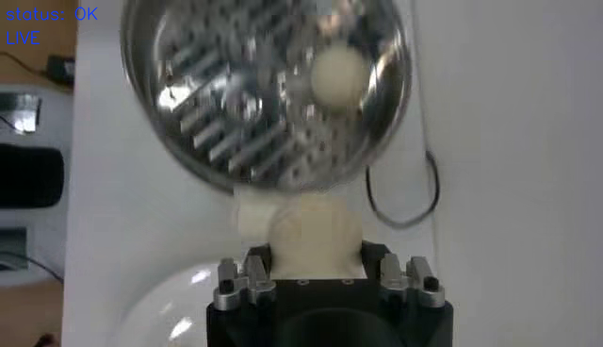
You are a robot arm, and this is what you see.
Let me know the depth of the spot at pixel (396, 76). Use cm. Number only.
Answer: 35.8
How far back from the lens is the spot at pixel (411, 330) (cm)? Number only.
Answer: 13.1
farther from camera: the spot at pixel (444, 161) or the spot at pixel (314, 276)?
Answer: spot at pixel (444, 161)
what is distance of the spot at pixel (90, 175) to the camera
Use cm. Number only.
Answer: 45.5
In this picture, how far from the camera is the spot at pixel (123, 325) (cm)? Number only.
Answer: 41.9
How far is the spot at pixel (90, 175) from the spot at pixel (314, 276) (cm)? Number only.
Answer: 41.2
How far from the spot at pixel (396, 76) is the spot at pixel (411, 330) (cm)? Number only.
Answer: 29.9
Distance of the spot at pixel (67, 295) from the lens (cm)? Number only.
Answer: 42.9
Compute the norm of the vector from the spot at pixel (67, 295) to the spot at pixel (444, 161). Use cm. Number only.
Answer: 64.4
